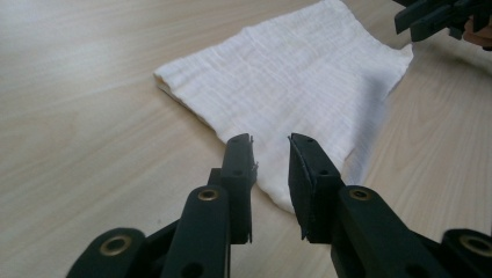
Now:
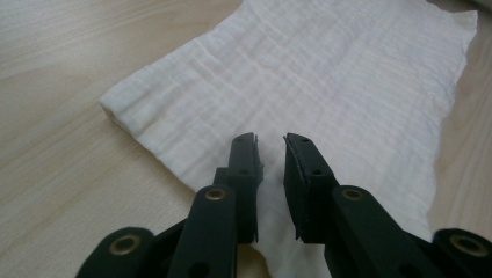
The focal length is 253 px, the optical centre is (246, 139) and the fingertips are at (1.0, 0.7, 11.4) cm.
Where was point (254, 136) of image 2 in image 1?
[250, 136]
